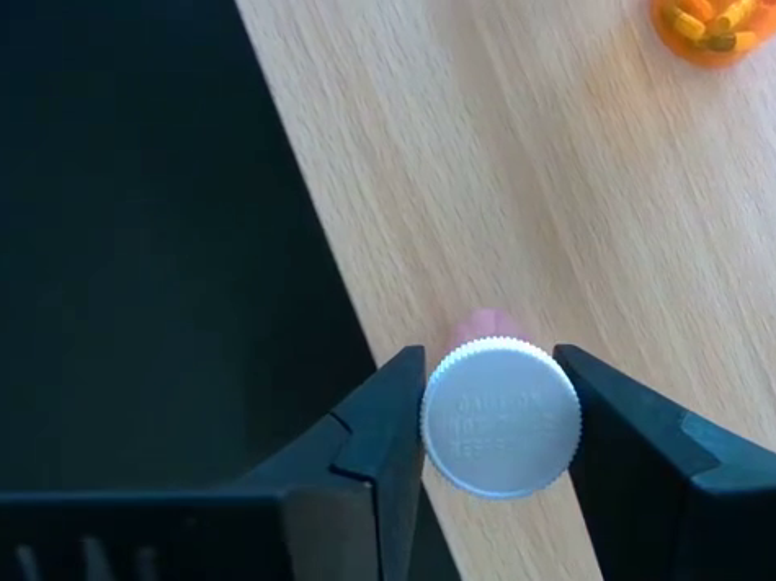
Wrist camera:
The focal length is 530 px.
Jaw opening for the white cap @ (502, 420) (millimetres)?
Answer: 27 millimetres
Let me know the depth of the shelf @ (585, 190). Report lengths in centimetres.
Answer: 16.5 centimetres
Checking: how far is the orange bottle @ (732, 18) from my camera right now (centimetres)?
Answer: 15.3 centimetres
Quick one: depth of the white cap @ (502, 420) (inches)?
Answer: 3.4 inches
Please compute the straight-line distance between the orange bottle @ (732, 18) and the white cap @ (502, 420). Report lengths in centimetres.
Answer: 14.1 centimetres
